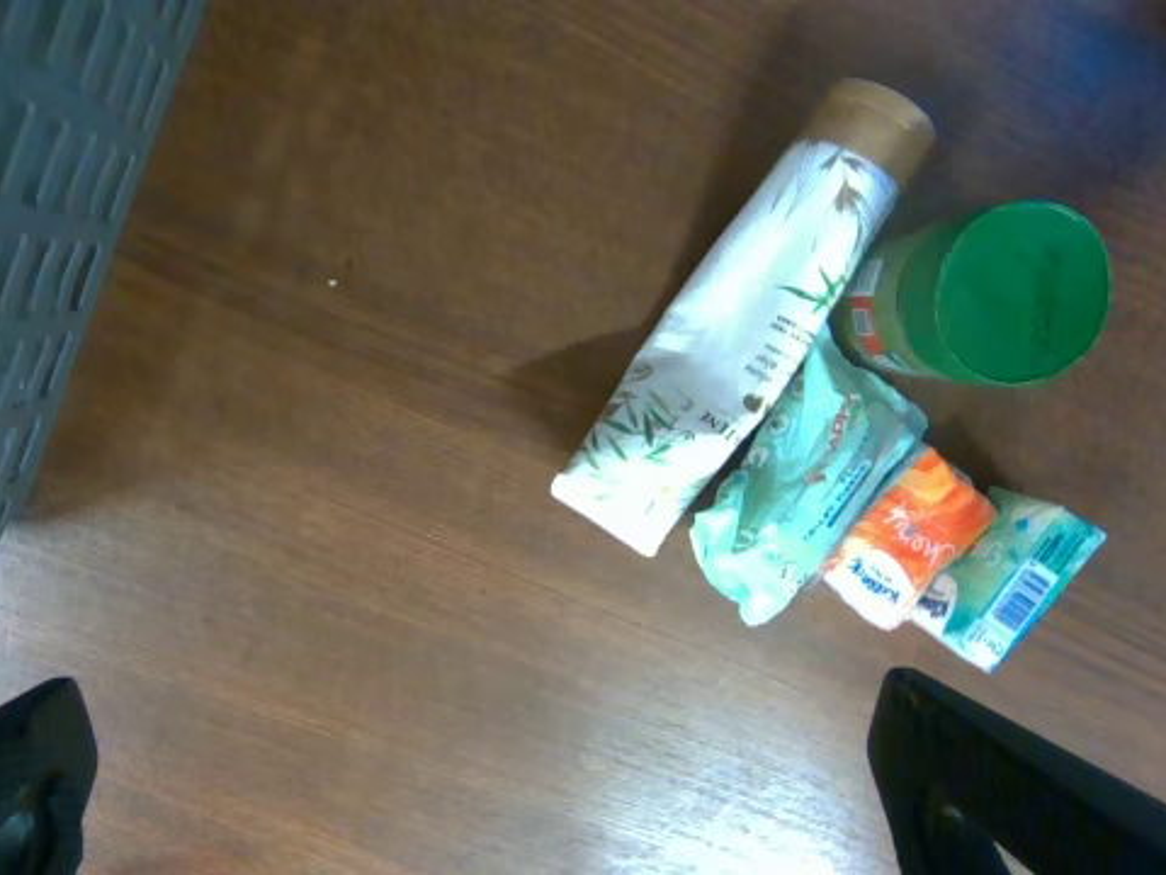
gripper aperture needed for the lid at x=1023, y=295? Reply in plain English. The estimated width of the lid at x=1023, y=295 is 6.4 cm.
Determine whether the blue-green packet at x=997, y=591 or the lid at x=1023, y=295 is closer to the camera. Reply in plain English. Comparing the blue-green packet at x=997, y=591 with the lid at x=1023, y=295, the nearer to the camera is the lid.
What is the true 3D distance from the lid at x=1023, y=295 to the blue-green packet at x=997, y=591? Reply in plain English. The segment joining the lid at x=1023, y=295 and the blue-green packet at x=997, y=591 has a length of 13.0 cm.
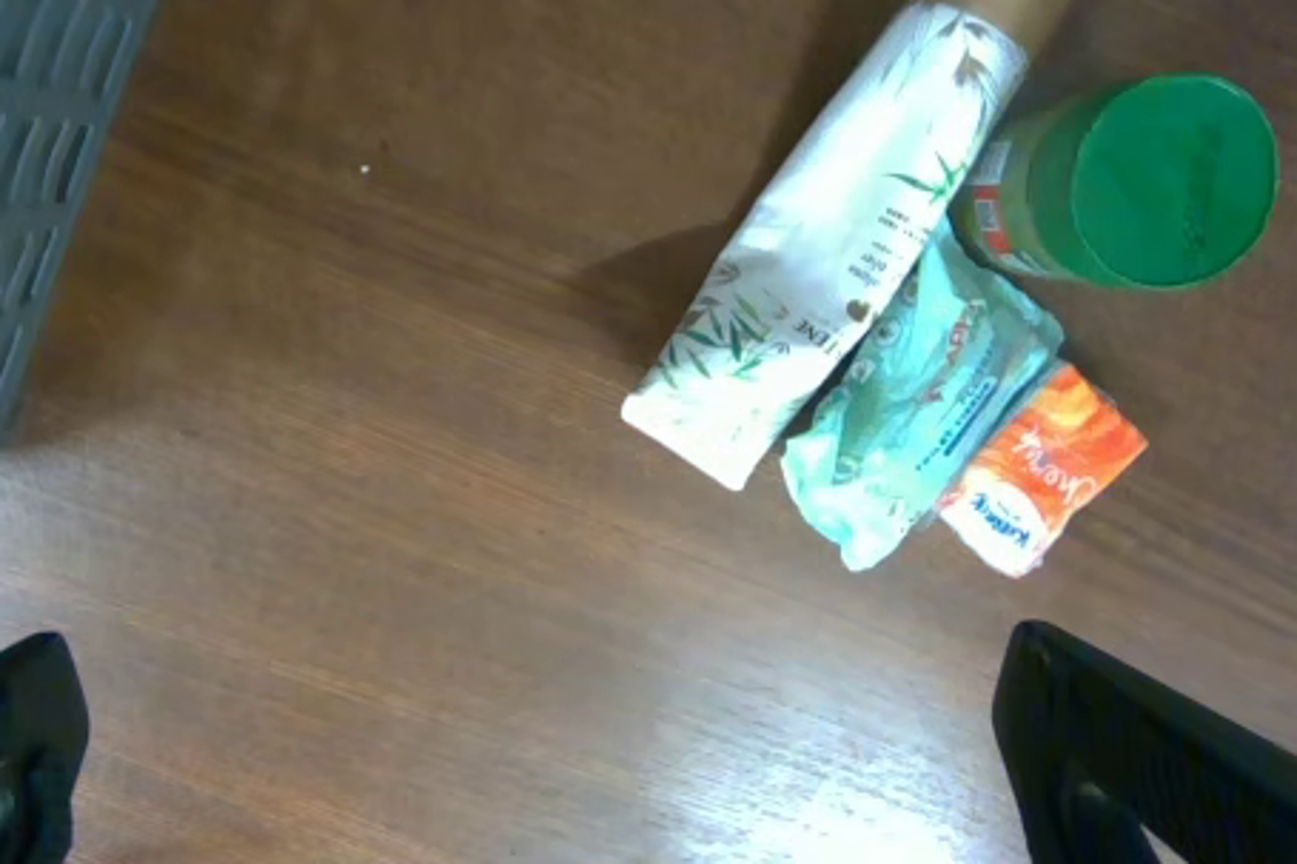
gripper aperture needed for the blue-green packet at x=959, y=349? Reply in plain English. The estimated width of the blue-green packet at x=959, y=349 is 5.7 cm.
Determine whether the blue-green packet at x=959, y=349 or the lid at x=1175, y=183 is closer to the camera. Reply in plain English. Comparing the blue-green packet at x=959, y=349 with the lid at x=1175, y=183, the nearer to the camera is the lid.
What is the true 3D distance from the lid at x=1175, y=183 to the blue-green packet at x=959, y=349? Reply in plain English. The segment joining the lid at x=1175, y=183 and the blue-green packet at x=959, y=349 has a length of 8.3 cm.
